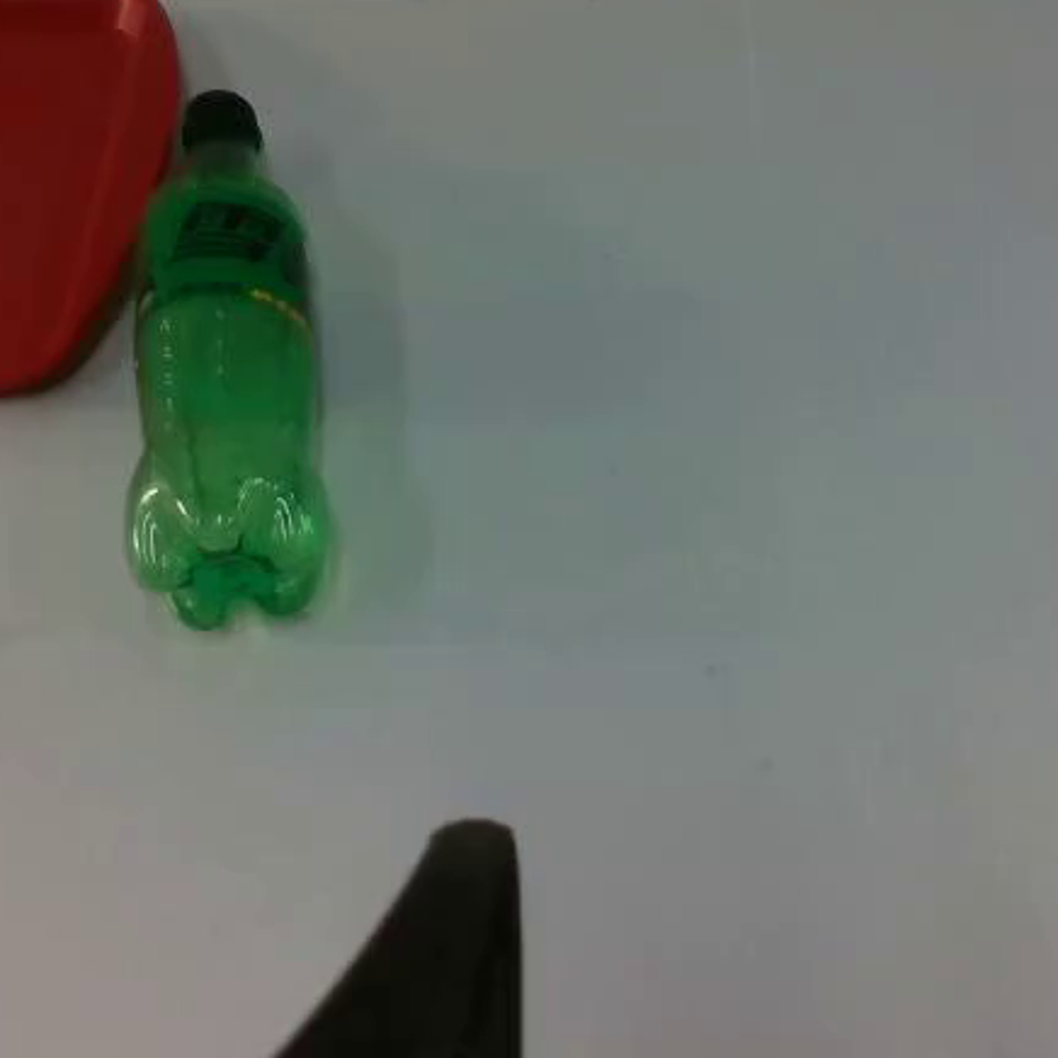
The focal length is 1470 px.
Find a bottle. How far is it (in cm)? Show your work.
Pixel: (226, 501)
Endpoints: (137, 360), (316, 360)
Span in pixels = 316 - 137 = 179 px
True span ≈ 5.8 cm
Distance = focal length × true span / span in pixels = 1470 × 5.8 / 179 = 47.6 cm
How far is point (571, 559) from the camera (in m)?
0.49
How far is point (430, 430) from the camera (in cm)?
52.9
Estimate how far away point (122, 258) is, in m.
0.57
